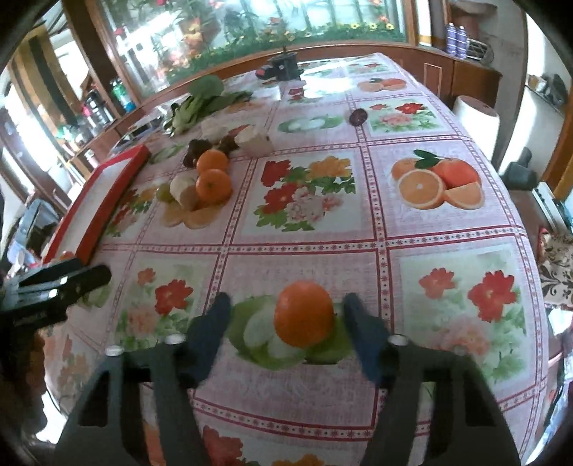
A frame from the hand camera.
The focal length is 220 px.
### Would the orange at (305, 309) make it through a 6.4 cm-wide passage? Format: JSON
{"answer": true}

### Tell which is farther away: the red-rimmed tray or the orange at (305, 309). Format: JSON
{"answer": "red-rimmed tray"}

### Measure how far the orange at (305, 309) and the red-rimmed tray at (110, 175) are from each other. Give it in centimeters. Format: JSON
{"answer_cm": 49.7}

